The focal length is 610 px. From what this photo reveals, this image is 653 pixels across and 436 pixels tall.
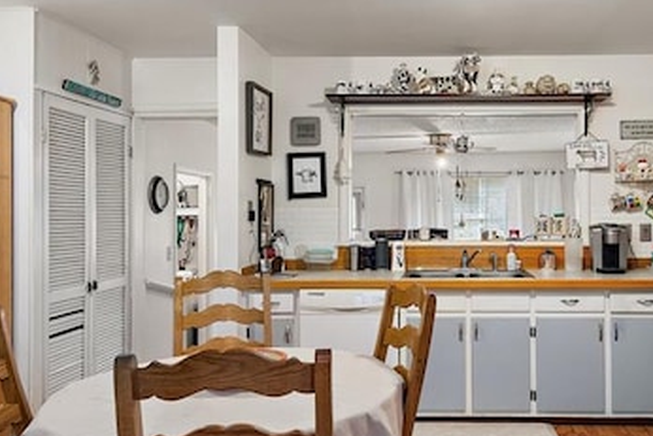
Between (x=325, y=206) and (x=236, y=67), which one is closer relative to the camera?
(x=236, y=67)

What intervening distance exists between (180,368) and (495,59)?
3565mm

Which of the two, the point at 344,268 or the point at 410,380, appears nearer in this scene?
the point at 410,380

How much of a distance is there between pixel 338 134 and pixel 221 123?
0.93m

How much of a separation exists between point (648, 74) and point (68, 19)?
146 inches

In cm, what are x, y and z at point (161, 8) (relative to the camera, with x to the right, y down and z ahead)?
(-86, -113, 348)

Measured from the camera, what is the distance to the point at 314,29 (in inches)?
146

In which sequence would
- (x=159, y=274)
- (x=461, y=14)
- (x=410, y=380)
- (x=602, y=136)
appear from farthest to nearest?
1. (x=159, y=274)
2. (x=602, y=136)
3. (x=461, y=14)
4. (x=410, y=380)

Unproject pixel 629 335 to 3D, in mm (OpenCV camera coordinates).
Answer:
(1813, 706, 3439)

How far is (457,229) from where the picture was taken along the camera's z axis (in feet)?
14.1

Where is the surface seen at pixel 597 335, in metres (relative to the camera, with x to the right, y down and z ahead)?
(1.63, 0.71, 3.48)

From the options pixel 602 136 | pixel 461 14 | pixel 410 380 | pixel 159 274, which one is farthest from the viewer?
pixel 159 274

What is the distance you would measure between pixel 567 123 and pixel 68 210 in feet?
10.7

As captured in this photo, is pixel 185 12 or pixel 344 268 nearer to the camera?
pixel 185 12

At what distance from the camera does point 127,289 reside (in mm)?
4605

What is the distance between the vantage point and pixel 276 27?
146 inches

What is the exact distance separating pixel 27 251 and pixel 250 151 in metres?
1.31

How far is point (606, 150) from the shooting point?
4033mm

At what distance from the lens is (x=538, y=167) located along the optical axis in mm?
4197

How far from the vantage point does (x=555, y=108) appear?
162 inches

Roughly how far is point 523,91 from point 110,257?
302cm

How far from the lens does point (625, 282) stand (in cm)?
340

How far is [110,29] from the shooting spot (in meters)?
3.95
